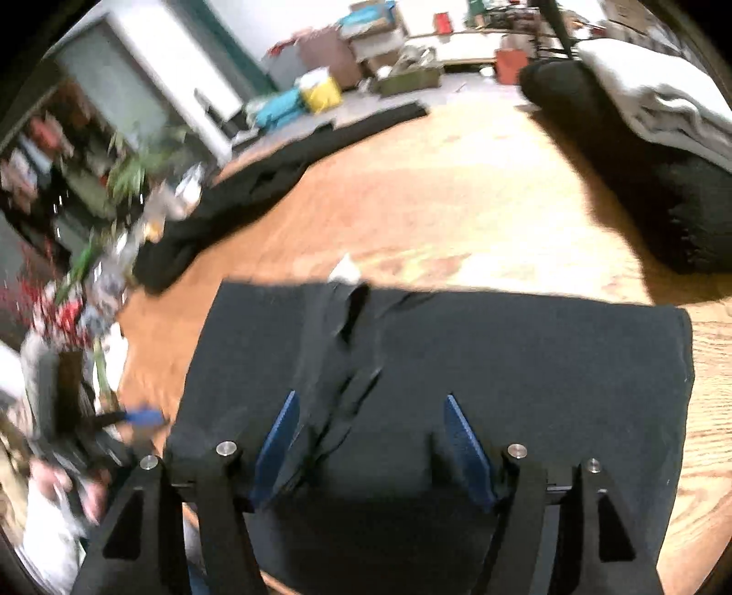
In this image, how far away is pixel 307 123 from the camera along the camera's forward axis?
171.7 centimetres

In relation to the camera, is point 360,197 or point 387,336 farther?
point 360,197

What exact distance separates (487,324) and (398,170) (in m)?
0.236

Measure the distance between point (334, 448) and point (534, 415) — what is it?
0.134 m

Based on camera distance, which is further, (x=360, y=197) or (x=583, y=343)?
(x=360, y=197)

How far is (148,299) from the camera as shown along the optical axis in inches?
16.84

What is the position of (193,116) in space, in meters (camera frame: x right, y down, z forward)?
(-1.452, -1.692, 1.554)

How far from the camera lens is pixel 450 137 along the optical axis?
0.323 meters

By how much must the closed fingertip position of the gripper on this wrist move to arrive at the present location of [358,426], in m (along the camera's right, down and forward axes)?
(-0.007, 0.037, 0.051)

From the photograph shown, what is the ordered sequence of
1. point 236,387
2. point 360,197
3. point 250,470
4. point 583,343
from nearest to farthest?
point 250,470 < point 583,343 < point 236,387 < point 360,197

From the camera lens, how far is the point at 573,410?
135 millimetres

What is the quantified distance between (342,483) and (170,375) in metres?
0.266

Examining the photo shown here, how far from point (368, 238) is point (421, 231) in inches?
2.08

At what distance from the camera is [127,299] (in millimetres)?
484

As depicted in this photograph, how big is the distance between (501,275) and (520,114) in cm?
34.5

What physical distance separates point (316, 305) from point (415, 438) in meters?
0.132

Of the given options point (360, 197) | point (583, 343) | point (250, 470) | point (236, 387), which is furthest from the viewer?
point (360, 197)

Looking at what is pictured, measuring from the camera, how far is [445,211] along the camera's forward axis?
0.834 feet

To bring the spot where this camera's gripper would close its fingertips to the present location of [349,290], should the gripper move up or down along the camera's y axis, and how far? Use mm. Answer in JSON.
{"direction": "up", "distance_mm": 59}

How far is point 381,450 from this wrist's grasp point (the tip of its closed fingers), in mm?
63

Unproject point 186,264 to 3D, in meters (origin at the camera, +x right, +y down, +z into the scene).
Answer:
(-0.301, -0.089, 0.392)

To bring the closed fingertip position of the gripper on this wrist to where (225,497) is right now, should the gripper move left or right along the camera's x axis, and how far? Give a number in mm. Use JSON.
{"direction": "left", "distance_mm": 36}

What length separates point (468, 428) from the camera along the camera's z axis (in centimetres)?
8.7

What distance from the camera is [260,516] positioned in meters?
0.164

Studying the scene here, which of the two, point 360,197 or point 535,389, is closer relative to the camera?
point 535,389

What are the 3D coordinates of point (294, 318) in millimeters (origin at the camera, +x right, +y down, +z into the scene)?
(-62, 0, 235)

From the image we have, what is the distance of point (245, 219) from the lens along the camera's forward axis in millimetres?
385
